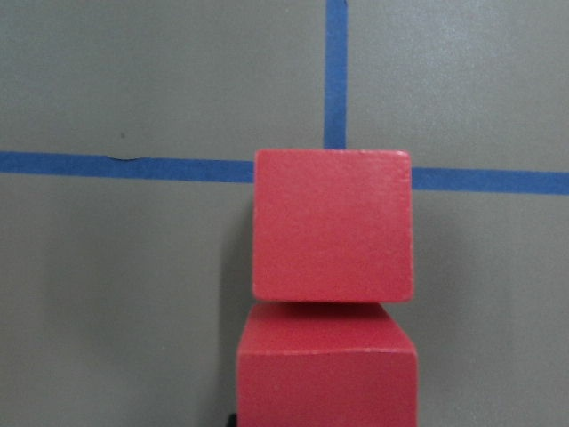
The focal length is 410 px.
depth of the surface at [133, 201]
I'd estimate 18.8 centimetres.

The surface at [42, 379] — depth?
Looks like 18.2 centimetres.

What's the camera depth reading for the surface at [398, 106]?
Roughly 18.6 centimetres from the viewpoint.

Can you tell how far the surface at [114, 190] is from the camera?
It's 18.8 centimetres away.

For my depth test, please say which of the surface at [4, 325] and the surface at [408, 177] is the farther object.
My answer is the surface at [4, 325].

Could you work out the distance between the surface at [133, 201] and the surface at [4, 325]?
I get 8.1 centimetres.

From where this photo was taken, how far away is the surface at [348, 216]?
13.3 centimetres.

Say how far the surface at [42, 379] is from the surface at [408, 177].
It's about 17.8 centimetres.

